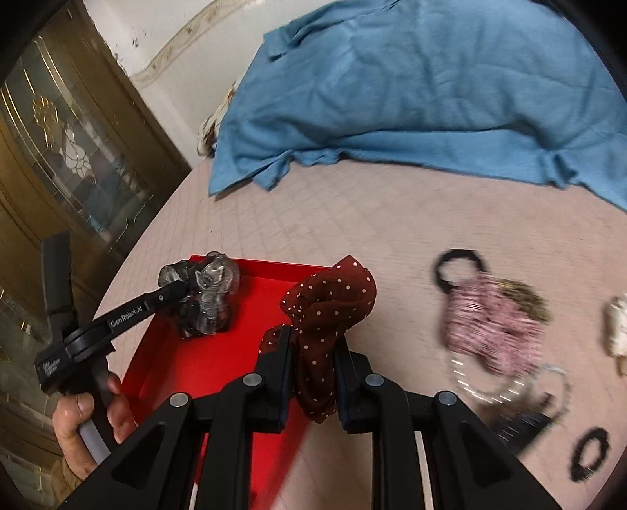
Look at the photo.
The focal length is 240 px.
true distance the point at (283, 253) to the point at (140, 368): 25.4 centimeters
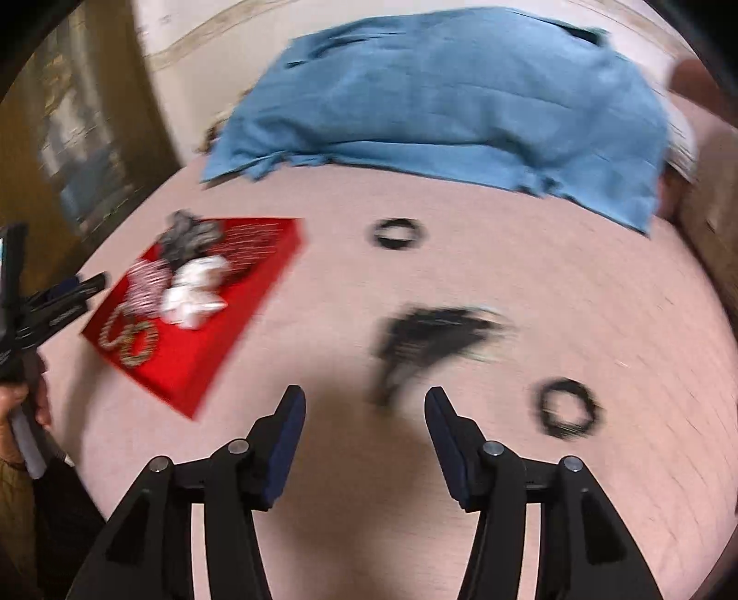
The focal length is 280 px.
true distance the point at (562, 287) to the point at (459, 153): 30.3 centimeters
